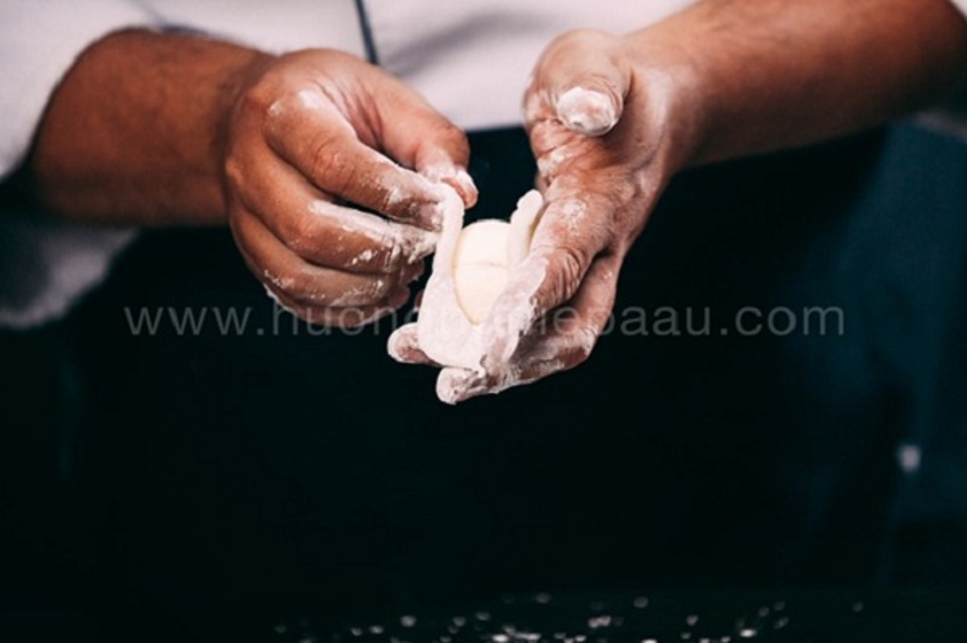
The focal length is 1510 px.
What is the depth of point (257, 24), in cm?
73.0
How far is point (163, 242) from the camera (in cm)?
72.7
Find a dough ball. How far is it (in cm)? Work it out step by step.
Location: (481, 266)
Edge pixels: (473, 323), (489, 219)
Size in pixels = √((489 - 473)² + (323 - 219)²) = 105 px
Actual size ≈ 3.9 cm
Depth = focal length · actual size / size in pixels = 1510 · 3.9 / 105 = 56.1 cm
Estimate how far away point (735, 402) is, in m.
0.722
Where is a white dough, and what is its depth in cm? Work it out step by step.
Location: (471, 279)
Edge pixels: (434, 360), (531, 190)
Size in pixels = √((531 - 434)² + (360 - 190)²) = 196 px
Actual size ≈ 7.2 cm
Depth = focal length · actual size / size in pixels = 1510 · 7.2 / 196 = 55.5 cm
